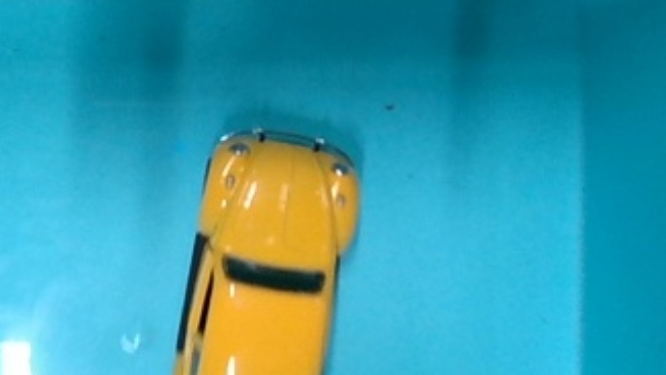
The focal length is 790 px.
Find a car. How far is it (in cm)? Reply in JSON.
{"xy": [261, 306], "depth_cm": 23.0}
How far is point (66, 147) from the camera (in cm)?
25.5
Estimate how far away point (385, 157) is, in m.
0.27
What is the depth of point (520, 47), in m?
0.27
